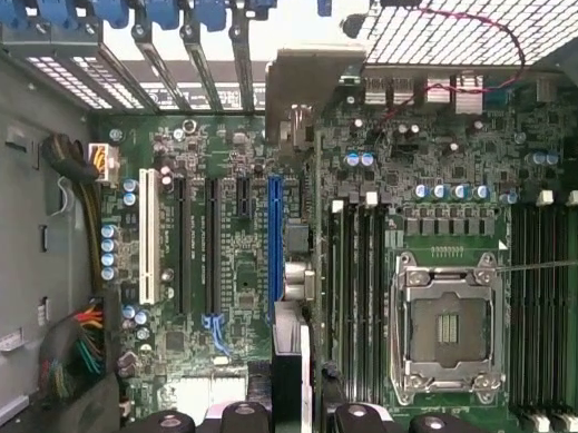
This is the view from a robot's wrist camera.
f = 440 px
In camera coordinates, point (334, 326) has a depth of 28.9 cm.
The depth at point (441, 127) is 30.0 cm.
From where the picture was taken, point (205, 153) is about 29.2 cm away.
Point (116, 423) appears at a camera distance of 25.4 cm.
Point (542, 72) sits 27.2 cm from the camera.
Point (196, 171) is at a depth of 29.1 cm.
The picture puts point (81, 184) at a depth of 26.4 cm.
